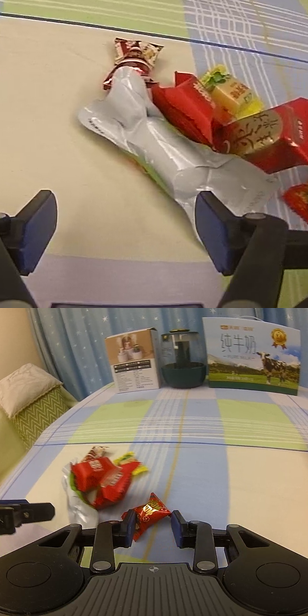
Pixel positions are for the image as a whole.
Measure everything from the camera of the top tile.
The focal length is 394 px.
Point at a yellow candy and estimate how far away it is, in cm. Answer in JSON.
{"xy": [229, 91], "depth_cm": 25.5}
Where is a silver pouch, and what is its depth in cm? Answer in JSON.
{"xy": [180, 160], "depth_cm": 19.9}
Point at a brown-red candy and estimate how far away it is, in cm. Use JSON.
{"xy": [132, 57], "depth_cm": 25.5}
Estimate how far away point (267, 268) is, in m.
0.07
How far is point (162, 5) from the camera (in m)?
0.33
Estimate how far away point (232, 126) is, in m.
0.22
